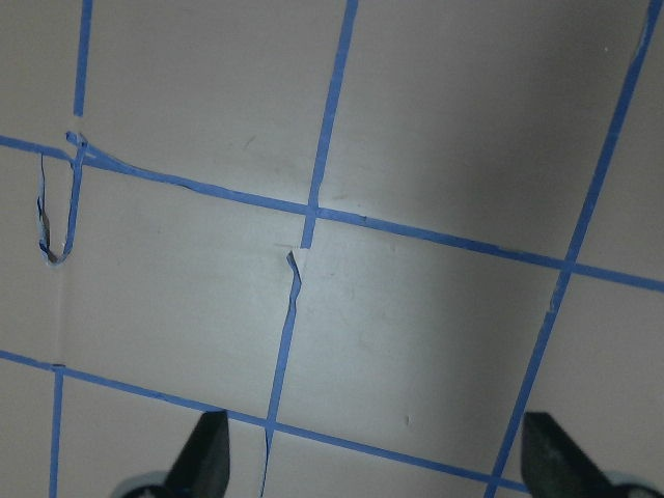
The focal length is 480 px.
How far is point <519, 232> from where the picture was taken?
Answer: Depth: 439 mm.
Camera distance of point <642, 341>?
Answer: It's 450 mm away.
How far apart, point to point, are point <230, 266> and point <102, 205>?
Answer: Best guess: 142 mm.
